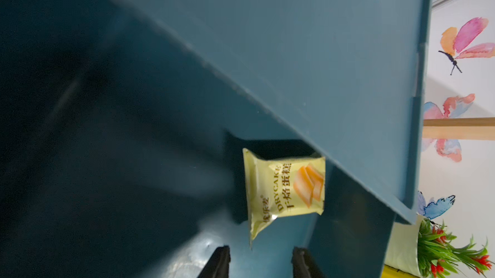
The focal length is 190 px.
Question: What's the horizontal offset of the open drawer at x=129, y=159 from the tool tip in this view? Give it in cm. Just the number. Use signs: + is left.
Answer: +6.0

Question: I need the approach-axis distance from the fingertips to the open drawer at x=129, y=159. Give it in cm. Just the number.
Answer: 1.2

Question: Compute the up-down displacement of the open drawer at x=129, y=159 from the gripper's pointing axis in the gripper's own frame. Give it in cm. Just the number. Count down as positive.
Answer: -4.6

